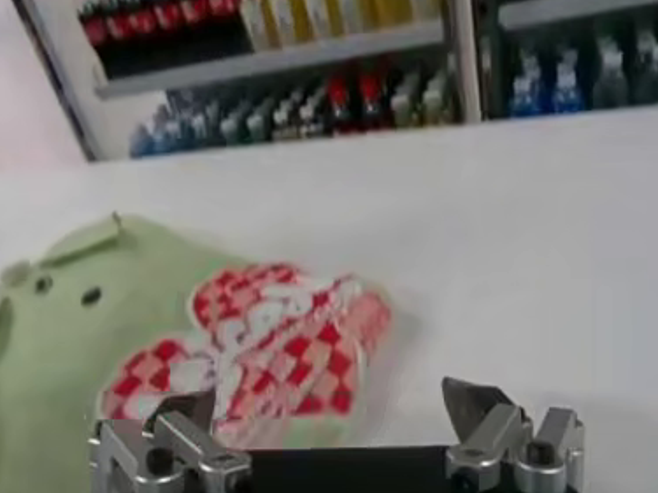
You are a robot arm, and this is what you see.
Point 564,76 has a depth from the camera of 117.0 cm.
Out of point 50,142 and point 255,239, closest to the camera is point 255,239.
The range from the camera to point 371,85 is 129.7 cm.
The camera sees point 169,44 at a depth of 138.0 cm.
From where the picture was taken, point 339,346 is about 28.6 cm away.
